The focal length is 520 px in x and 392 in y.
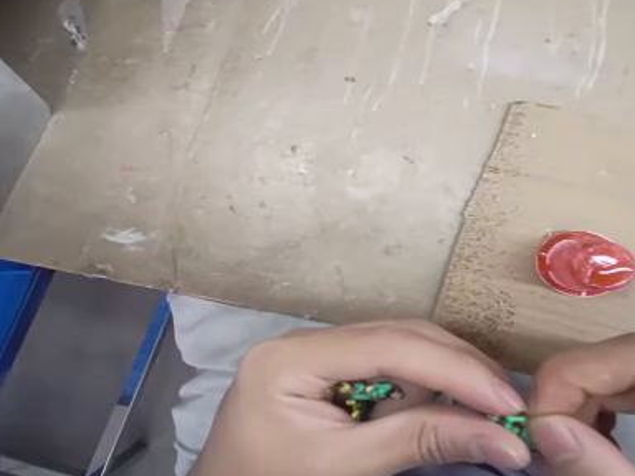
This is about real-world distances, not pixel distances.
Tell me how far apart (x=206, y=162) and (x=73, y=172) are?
0.240 ft

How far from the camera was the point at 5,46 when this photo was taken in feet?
0.960

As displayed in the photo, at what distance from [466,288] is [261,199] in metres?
0.115

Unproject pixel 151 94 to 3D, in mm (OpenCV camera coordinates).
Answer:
(-88, -102, 274)

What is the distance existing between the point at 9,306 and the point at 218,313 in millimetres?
260

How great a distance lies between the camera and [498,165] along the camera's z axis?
238 millimetres

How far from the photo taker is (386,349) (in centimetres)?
16.0

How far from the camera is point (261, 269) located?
26.4 centimetres

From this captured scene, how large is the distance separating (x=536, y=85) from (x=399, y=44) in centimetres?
7.5

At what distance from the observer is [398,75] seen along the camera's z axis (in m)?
0.249

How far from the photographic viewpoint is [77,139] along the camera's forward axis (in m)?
0.283

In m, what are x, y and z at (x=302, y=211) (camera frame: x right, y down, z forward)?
(-0.006, -0.019, 0.259)

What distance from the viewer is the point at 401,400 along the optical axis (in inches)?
7.65

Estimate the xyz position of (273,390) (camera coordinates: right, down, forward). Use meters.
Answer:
(-0.012, 0.062, 0.175)

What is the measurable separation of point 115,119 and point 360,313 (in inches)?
7.29

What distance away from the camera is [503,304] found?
23.9 centimetres

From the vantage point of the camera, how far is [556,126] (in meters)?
0.233
